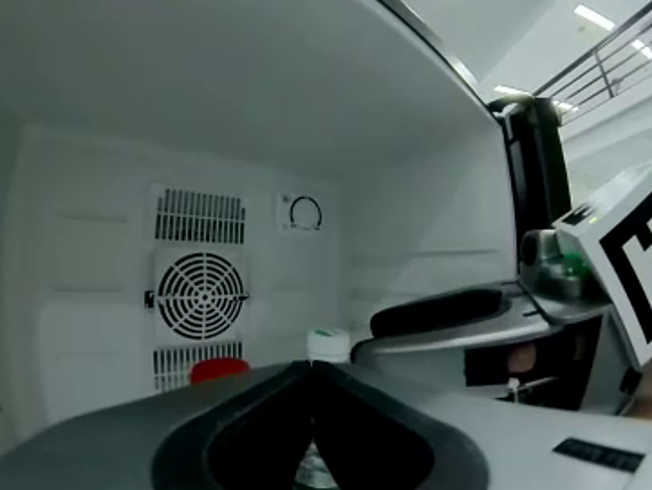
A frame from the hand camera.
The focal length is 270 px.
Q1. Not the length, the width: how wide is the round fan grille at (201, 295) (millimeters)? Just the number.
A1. 79

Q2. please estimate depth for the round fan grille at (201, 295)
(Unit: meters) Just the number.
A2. 0.229

